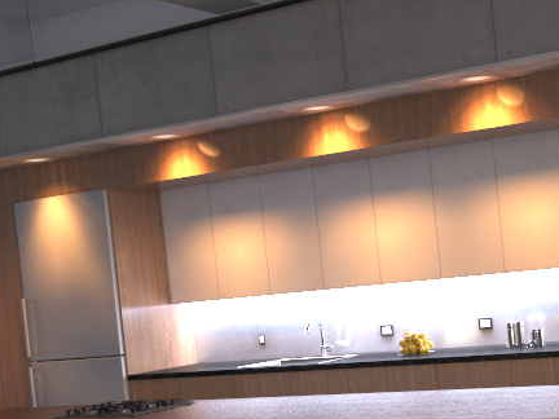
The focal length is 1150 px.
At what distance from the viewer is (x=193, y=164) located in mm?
8364

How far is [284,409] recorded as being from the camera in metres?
5.86

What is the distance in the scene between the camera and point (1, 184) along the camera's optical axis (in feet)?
31.2

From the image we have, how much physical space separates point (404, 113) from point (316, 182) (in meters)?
1.26

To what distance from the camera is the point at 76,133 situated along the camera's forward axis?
8.33 m

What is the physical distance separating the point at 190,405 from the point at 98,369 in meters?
2.35

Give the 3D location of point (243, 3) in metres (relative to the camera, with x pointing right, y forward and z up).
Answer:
(-0.22, 7.79, 1.35)

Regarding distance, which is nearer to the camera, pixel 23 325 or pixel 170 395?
pixel 170 395

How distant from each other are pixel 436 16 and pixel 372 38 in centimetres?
45

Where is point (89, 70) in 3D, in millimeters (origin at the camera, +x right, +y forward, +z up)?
(-1276, 8255, 939)

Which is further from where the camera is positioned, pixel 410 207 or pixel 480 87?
pixel 410 207

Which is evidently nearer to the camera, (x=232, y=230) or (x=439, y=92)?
(x=439, y=92)

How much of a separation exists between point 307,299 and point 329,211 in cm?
80

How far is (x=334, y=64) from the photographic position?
707 cm

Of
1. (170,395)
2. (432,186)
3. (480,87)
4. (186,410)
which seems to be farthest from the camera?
(170,395)

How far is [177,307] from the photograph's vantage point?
928 cm

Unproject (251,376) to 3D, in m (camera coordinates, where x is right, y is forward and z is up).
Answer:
(-0.20, 8.07, -1.17)

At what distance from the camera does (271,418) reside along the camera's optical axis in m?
5.51

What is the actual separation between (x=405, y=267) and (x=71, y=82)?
8.67 feet

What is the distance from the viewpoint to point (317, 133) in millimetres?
7742

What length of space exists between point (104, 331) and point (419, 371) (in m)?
2.68

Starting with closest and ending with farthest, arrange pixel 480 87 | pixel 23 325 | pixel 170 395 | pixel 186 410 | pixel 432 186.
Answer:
pixel 186 410
pixel 480 87
pixel 432 186
pixel 170 395
pixel 23 325

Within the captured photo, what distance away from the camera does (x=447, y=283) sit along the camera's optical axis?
8.03 meters
